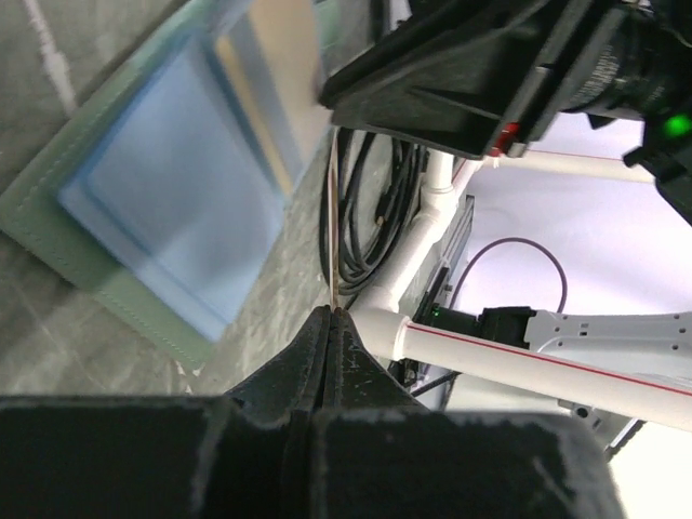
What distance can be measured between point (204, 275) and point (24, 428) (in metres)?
0.147

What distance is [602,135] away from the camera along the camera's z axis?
659 millimetres

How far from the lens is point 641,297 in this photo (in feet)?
2.583

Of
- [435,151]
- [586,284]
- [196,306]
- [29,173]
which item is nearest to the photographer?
[29,173]

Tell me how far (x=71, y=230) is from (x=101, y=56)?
5.0 cm

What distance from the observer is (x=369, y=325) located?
33.4 centimetres

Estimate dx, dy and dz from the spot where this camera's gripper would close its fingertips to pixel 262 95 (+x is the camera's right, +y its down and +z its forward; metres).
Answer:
(-0.028, -0.081, 0.031)

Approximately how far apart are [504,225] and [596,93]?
61.0cm

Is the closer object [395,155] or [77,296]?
[77,296]

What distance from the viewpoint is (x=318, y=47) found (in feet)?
0.677

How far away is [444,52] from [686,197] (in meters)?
0.188

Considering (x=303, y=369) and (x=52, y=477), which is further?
(x=303, y=369)

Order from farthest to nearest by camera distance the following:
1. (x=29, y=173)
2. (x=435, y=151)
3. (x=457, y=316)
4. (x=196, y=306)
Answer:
(x=457, y=316)
(x=435, y=151)
(x=196, y=306)
(x=29, y=173)

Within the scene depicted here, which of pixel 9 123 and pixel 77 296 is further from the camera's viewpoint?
pixel 77 296

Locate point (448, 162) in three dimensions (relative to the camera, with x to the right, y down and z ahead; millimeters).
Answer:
(97, -92, 443)

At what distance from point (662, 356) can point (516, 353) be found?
24.9 cm

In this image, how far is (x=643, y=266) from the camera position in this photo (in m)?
0.754

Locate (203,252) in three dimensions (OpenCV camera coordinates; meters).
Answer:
(-0.052, -0.003, 0.173)

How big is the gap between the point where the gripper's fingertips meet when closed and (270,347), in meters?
0.120

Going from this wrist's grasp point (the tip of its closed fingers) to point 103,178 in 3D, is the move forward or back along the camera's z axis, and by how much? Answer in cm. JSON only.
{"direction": "back", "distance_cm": 2.2}

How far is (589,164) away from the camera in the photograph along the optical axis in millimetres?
569

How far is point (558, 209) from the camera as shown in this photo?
0.766 m

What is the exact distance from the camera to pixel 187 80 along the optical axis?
148mm

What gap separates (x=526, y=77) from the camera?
0.208m

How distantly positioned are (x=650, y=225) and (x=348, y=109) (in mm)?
686

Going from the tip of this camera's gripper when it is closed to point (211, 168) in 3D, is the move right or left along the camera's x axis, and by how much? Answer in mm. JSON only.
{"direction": "left", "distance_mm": 44}

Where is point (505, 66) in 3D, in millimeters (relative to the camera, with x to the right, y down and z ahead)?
(73, -88, 213)
